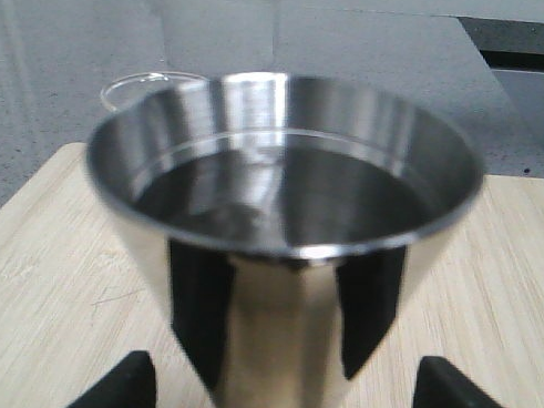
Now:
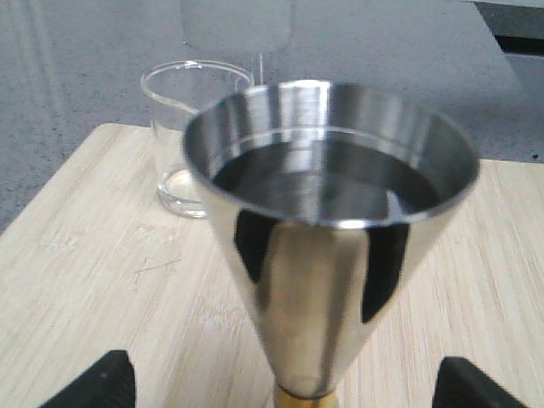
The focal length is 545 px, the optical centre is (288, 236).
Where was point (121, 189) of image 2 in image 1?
[83, 212]
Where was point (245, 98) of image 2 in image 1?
[178, 95]
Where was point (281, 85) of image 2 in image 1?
[226, 79]
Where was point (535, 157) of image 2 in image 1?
[527, 172]
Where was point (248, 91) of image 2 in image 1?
[183, 87]
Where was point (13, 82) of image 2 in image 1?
out of view
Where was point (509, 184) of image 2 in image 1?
[502, 199]
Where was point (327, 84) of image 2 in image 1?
[284, 77]
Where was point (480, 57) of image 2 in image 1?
[466, 71]
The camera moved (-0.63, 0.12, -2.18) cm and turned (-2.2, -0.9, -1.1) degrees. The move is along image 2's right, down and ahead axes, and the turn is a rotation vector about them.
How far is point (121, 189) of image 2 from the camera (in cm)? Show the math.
Same point in image 1: (83, 212)
Lens distortion: small
Corrected for the turn = (83, 212) rotated by (2.2, 0.9, 1.1) degrees = (93, 187)
Disparity in x = 93 - 121 = -28 px
Pixels from centre = 93 - 288 = -195 px
Depth = (focal length * move right - pixels from centre * move ahead) / disparity = (545 * (-0.63) - (-195) * (-2.18)) / (-28) = (-343.35 - 425.1) / (-28) = -768.45 / (-28) = 27.4 cm
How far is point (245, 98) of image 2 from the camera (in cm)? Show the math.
Same point in image 1: (178, 95)
Lens distortion: small
Corrected for the turn = (178, 95) rotated by (2.2, 0.9, 1.1) degrees = (189, 71)
Disparity in x = 189 - 245 = -56 px
Pixels from centre = 189 - 288 = -99 px
Depth = (focal length * move right - pixels from centre * move ahead) / disparity = (545 * (-0.63) - (-99) * (-2.18)) / (-56) = (-343.35 - 215.82) / (-56) = -559.17 / (-56) = 10.0 cm
